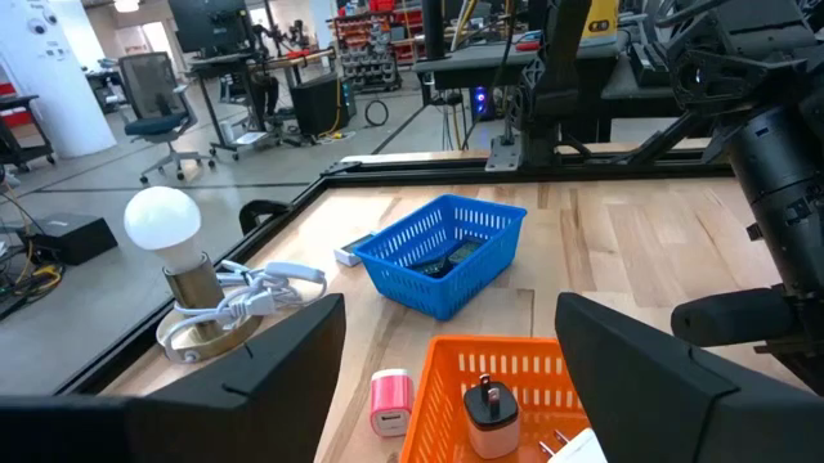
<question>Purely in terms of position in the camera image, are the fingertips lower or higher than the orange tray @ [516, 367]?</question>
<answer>In the camera image, the fingertips appear higher than the orange tray @ [516, 367].</answer>
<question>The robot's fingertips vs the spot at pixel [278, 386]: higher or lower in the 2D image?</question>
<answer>The robot's fingertips are higher in the 2D image.</answer>
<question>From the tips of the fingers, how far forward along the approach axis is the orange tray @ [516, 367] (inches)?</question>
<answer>The gripper's remaining advance to be level with the orange tray @ [516, 367] is 5.1 inches.</answer>
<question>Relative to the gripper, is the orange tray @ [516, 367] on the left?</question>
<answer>No.</answer>
